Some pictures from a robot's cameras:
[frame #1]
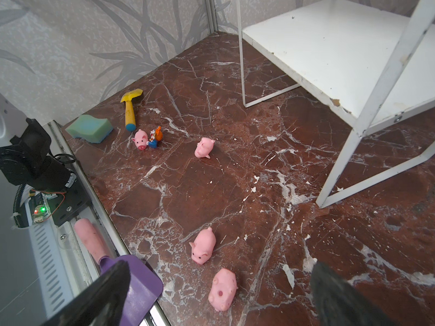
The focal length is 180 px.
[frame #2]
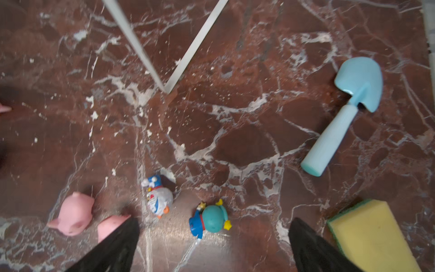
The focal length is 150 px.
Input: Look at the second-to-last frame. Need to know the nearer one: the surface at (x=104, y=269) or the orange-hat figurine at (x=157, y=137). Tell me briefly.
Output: It looks like the surface at (x=104, y=269) is nearer.
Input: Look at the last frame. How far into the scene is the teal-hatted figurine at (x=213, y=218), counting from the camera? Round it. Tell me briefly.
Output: The camera is 18 centimeters from the teal-hatted figurine at (x=213, y=218).
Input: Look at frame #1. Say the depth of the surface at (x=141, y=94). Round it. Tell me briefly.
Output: It's 61 centimeters away.
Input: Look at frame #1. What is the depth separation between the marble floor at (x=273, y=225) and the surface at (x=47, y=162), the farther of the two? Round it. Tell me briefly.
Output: Estimated 7 centimeters.
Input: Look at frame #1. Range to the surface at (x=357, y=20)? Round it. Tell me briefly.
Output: Depth: 29 centimeters.
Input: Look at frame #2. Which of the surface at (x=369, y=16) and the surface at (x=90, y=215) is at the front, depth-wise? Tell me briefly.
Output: The surface at (x=90, y=215) is the nearer one.
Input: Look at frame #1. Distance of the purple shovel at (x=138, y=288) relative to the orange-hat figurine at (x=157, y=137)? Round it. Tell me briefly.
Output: The distance is about 29 centimeters.
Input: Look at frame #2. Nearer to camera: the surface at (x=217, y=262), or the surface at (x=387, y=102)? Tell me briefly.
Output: Should be the surface at (x=217, y=262).
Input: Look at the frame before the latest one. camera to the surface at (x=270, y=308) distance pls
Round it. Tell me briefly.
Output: 23 centimeters or so.
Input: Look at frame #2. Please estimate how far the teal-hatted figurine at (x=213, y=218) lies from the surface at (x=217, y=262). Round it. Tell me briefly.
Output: Somewhere around 6 centimeters.
